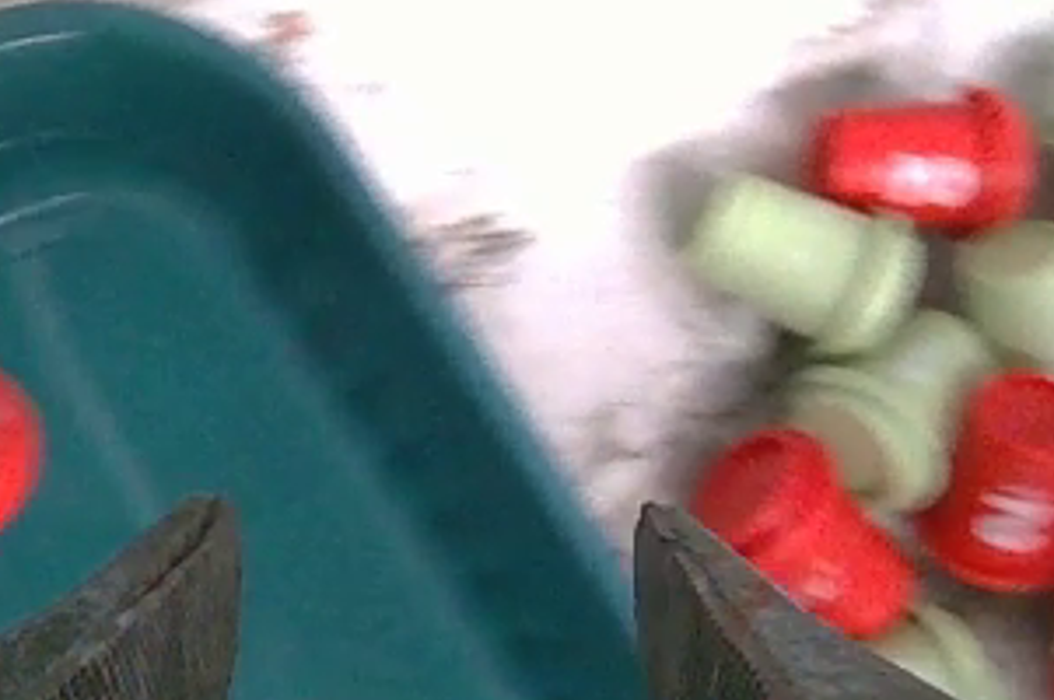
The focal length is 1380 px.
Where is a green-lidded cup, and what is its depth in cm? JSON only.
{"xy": [828, 271], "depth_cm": 29.4}
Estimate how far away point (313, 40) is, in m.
0.303
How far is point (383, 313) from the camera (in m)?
0.247
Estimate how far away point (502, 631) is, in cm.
28.2
